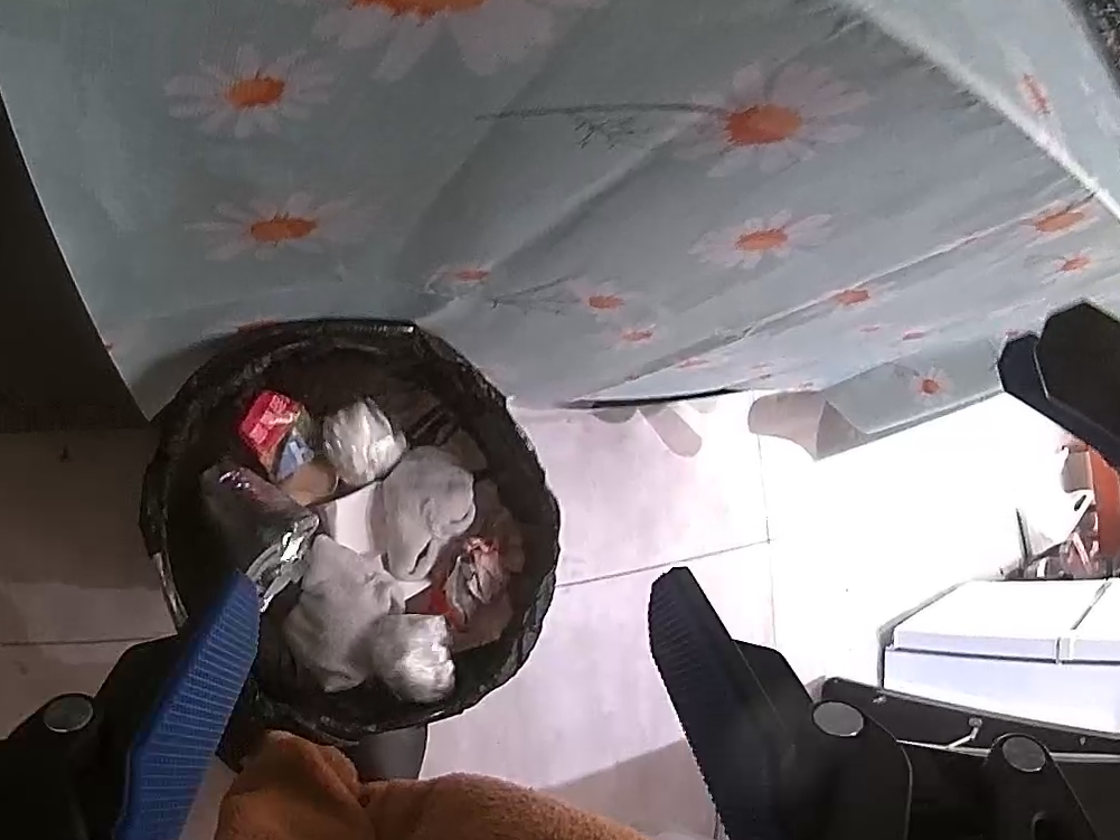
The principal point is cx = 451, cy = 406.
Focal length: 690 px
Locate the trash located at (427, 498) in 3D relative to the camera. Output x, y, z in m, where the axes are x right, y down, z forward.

(-0.021, 0.061, 0.456)

